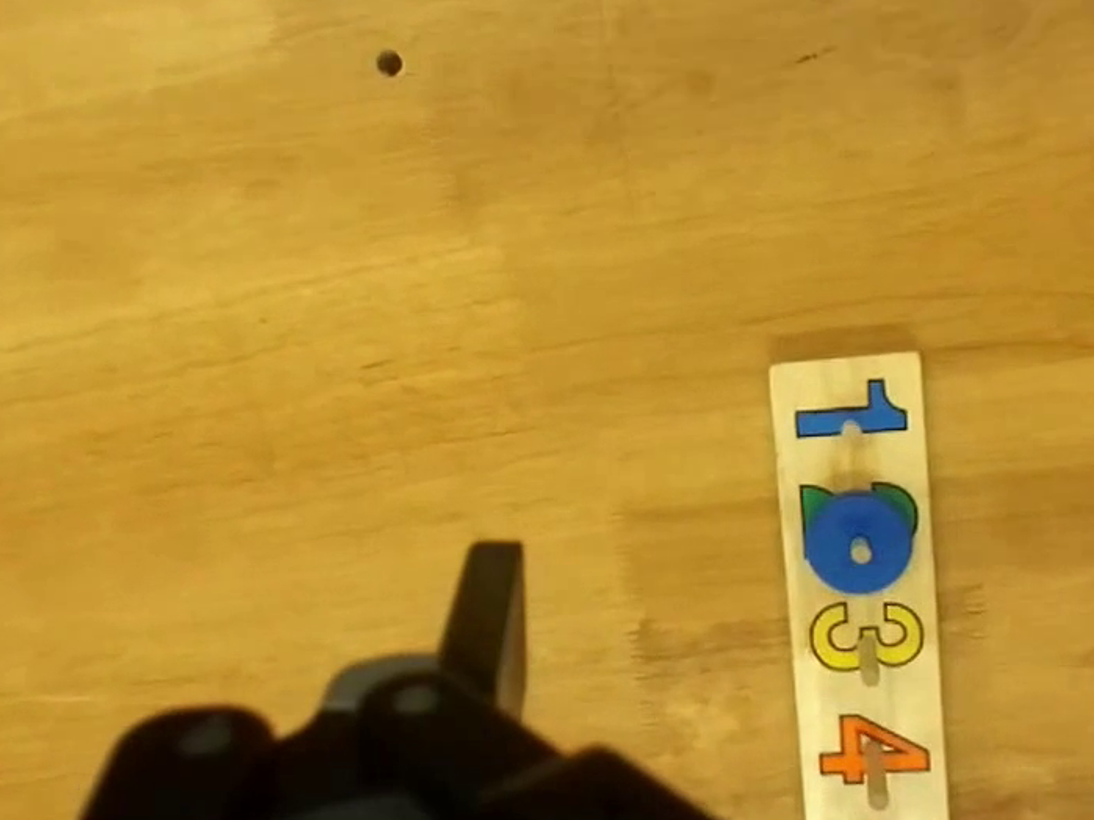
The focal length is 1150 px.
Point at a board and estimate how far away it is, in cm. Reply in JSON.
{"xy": [842, 399], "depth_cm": 41.8}
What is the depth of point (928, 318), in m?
0.41
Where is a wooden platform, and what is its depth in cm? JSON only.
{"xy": [154, 316], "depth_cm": 45.6}
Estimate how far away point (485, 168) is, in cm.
42.5
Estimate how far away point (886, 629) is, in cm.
43.0
